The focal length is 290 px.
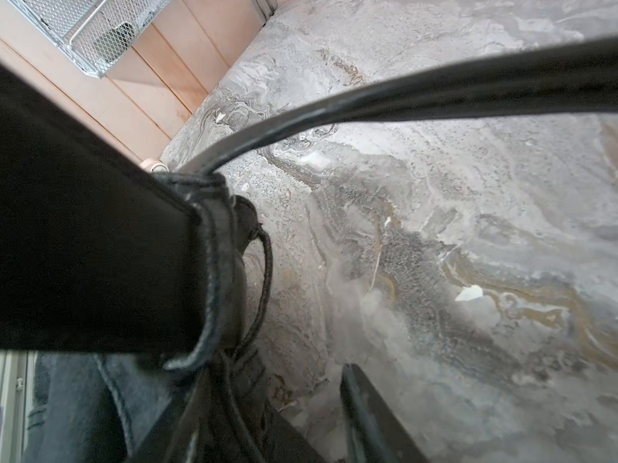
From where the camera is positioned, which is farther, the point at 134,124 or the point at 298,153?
the point at 134,124

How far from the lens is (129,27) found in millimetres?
394

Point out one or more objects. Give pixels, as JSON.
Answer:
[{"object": "belt", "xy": [416, 95]}]

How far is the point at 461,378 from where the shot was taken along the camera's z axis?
0.143 meters

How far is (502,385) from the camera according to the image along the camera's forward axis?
0.443ft

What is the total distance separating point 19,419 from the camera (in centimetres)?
31.1

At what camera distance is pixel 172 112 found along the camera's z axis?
0.550 m

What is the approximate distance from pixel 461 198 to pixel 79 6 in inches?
21.79

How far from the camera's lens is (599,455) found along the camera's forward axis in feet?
0.378

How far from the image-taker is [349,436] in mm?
99

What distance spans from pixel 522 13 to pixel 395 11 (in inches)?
5.33

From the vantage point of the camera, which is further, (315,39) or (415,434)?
(315,39)

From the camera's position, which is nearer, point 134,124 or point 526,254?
point 526,254

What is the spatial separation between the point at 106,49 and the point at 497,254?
1.741 ft

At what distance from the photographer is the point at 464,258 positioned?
0.166 meters

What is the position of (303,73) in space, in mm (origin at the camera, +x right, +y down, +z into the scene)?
(-9, -192, 364)

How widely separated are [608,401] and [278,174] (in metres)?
0.244

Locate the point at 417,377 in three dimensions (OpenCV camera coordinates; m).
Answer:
(0.052, 0.067, 0.150)
